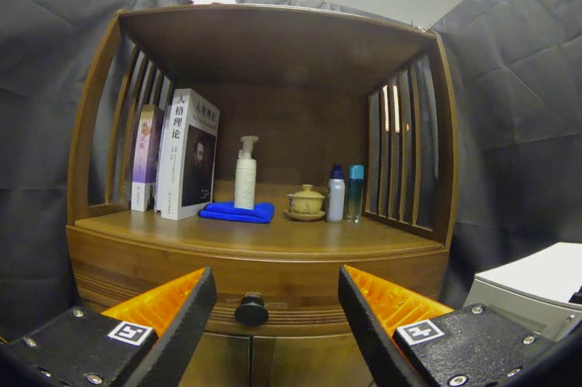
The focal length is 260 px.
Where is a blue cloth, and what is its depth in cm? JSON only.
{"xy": [224, 211], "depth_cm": 49.1}
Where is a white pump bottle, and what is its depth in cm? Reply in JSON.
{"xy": [246, 163], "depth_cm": 55.1}
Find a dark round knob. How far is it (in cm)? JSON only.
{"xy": [253, 314], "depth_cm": 24.6}
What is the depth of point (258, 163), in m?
0.660
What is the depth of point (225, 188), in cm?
65.0
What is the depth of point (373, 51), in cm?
42.3
